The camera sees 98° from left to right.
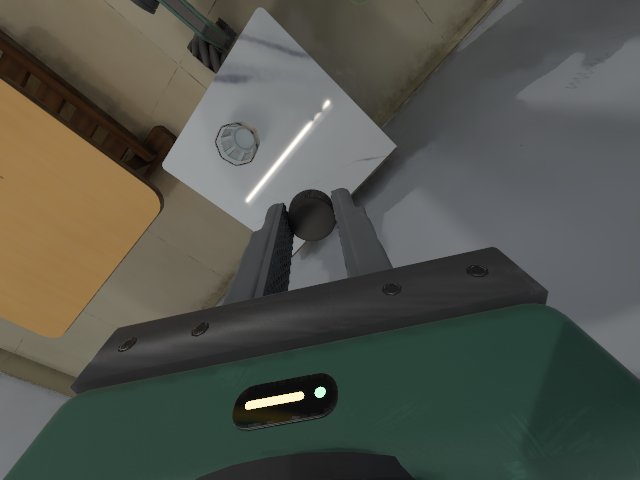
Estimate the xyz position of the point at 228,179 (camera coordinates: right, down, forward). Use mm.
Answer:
(-197, -130, 597)

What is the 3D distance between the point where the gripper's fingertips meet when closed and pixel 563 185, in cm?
27.1

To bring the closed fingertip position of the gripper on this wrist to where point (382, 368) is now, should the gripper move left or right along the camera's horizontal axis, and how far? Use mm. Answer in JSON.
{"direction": "right", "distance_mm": 17}

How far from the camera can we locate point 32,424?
4.338 feet

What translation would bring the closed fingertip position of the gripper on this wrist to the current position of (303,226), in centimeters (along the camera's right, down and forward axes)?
(-0.5, 1.0, -0.9)

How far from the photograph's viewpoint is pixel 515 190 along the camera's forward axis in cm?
32.3

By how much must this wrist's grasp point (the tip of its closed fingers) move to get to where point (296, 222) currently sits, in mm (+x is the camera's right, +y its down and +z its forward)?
(-9, 7, -11)

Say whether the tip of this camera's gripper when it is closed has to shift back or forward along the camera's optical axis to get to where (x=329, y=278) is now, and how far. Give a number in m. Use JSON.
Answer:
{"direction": "forward", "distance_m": 0.365}

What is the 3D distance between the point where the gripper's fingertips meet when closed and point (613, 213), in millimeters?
253

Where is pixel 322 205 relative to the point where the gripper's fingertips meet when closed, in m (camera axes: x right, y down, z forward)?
(0.007, -0.003, -0.015)

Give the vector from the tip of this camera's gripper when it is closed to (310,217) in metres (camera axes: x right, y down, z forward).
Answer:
(0.000, 0.004, -0.012)

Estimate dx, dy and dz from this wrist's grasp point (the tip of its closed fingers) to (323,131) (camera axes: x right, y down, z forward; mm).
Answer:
(12, -200, 372)

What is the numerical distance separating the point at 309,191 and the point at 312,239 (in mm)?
31

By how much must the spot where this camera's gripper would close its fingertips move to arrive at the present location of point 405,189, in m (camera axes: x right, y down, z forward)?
(0.168, -0.078, 0.343)

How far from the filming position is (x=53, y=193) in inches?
23.37

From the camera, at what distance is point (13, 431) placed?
4.161 feet

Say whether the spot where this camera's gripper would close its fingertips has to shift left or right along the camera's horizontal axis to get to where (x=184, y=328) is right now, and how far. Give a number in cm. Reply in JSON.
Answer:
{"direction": "left", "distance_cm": 3.1}

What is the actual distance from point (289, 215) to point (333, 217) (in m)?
0.027

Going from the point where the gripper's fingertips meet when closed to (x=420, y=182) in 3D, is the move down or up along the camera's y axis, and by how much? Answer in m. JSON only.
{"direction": "up", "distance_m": 0.086}

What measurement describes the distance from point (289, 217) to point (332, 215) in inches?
1.05
